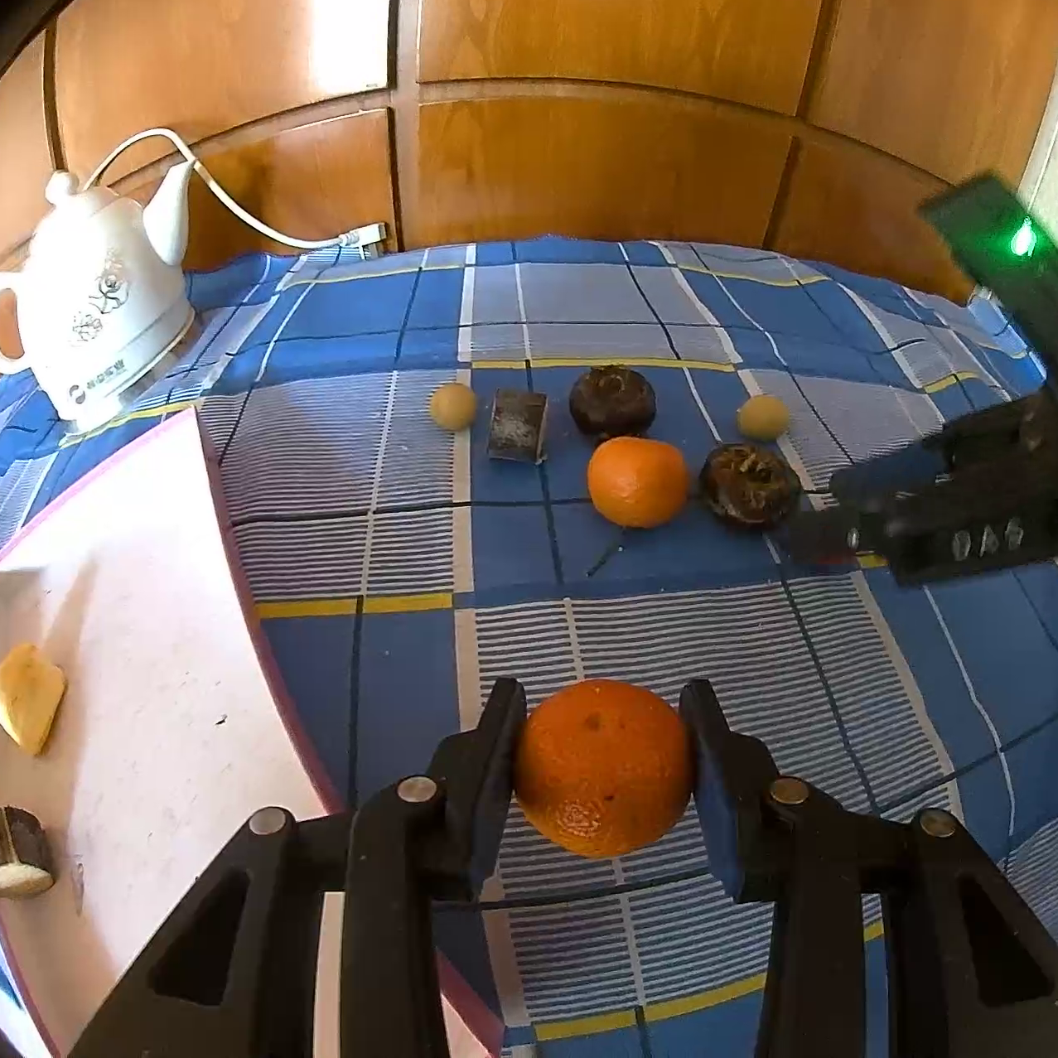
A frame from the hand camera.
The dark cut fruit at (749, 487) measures 4 cm across.
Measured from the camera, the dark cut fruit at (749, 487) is 21 cm away.
